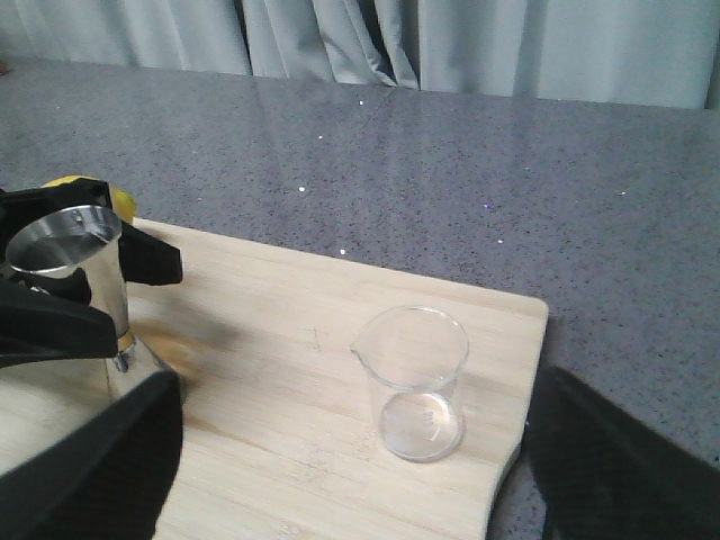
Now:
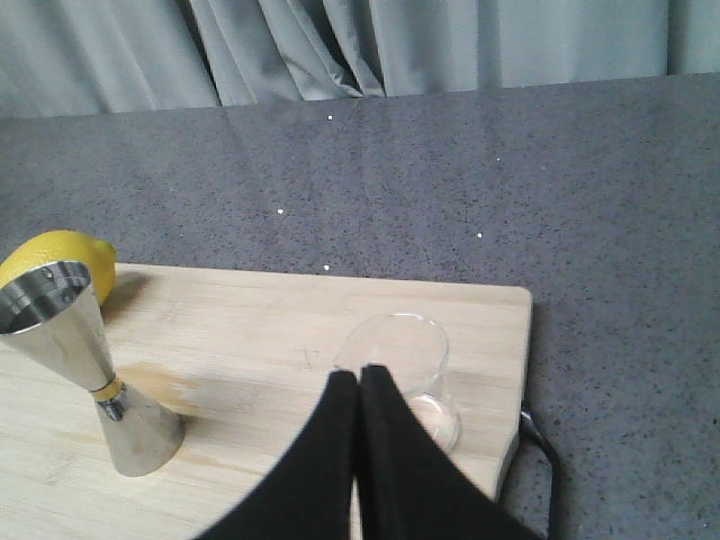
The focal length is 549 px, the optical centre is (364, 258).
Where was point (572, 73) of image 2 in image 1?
[610, 94]
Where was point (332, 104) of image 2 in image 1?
[365, 89]
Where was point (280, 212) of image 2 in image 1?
[302, 189]
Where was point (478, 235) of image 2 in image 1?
[499, 241]
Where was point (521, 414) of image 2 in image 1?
[525, 424]
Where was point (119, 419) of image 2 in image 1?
[126, 371]
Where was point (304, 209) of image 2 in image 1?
[325, 191]
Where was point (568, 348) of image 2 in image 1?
[578, 366]
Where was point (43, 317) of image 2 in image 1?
[69, 260]
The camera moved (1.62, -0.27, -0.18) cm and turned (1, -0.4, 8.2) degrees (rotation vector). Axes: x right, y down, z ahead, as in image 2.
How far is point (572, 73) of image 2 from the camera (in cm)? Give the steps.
Same point in image 1: (610, 94)
Lens distortion: small
With the camera's turn undone = (610, 94) rotated by (-1, 0.4, -8.2) degrees = (588, 70)
Parallax in x = 588 − 572 = 16 px
Pixels from centre = 588 − 364 = 224 px
Depth = (focal length × move right − pixels from centre × move ahead) / parallax = (549 × 1.62 − 224 × (-0.18)) / 16 = (889.38 − (-40.32)) / 16 = 929.7 / 16 = 58.1 cm
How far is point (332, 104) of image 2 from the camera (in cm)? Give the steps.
Same point in image 1: (365, 89)
Lens distortion: small
With the camera's turn undone = (365, 89) rotated by (-1, 0.4, -8.2) degrees = (345, 101)
Parallax in x = 345 − 332 = 13 px
Pixels from centre = 345 − 364 = -19 px
Depth = (focal length × move right − pixels from centre × move ahead) / parallax = (549 × 1.62 − (-19) × (-0.18)) / 13 = (889.38 − 3.42) / 13 = 885.96 / 13 = 68.2 cm
